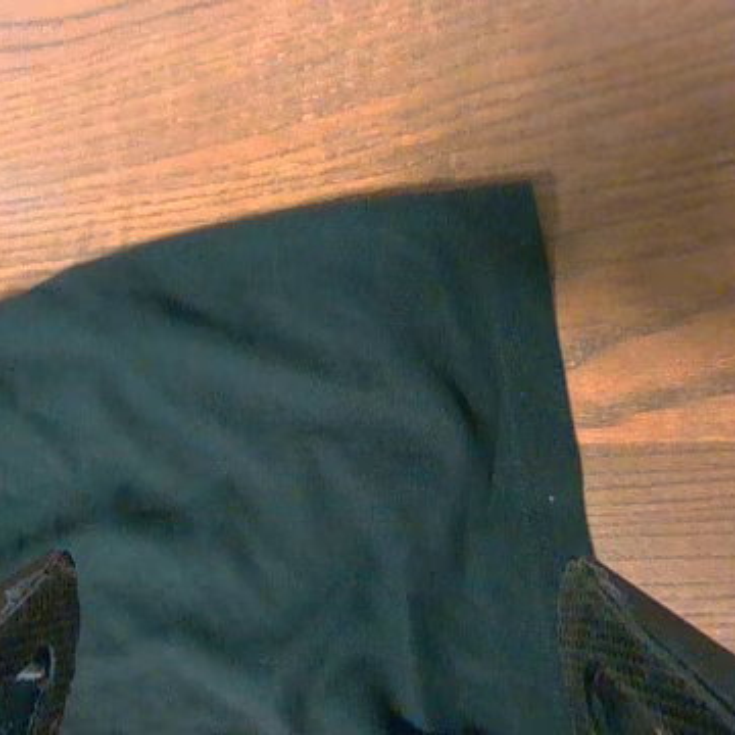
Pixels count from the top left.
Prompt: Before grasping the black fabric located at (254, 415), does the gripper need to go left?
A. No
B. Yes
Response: B

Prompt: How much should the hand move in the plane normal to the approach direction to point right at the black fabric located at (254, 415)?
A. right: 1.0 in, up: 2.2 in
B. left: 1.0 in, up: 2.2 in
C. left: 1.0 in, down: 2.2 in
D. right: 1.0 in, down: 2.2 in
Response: C

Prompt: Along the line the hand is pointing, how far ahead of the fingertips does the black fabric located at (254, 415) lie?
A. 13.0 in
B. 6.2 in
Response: B

